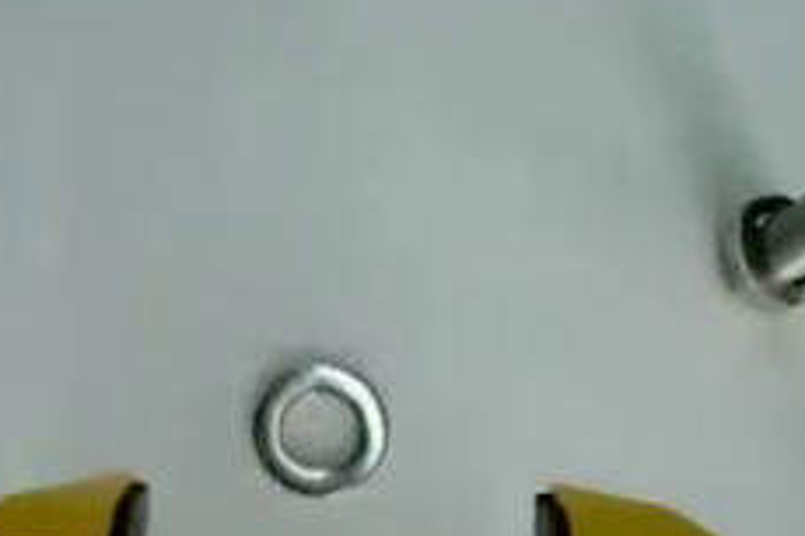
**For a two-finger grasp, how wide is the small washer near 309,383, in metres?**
Around 0.034 m across.

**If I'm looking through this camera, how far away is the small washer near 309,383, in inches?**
Roughly 7.5 in.

